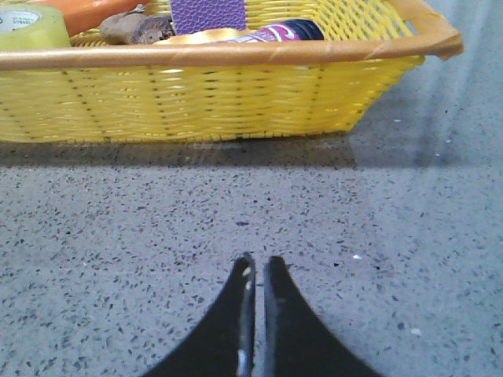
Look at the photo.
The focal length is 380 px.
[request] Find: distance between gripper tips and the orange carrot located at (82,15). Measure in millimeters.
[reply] It's 362 mm.
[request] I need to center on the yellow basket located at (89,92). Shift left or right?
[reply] My answer: left.
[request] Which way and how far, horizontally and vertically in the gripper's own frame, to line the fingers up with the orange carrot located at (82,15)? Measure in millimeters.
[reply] To center the orange carrot located at (82,15) on the tool axis, the gripper moves 162 mm to the left and 89 mm up.
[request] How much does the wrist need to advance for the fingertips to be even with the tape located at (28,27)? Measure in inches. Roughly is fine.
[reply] That'd be 8 in.
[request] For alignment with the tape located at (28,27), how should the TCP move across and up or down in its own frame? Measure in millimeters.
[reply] To line the gripper up with the tape located at (28,27) in its own frame, it should move 156 mm to the left and 76 mm up.
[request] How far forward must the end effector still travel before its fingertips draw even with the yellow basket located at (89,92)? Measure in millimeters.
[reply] Around 103 mm forward.
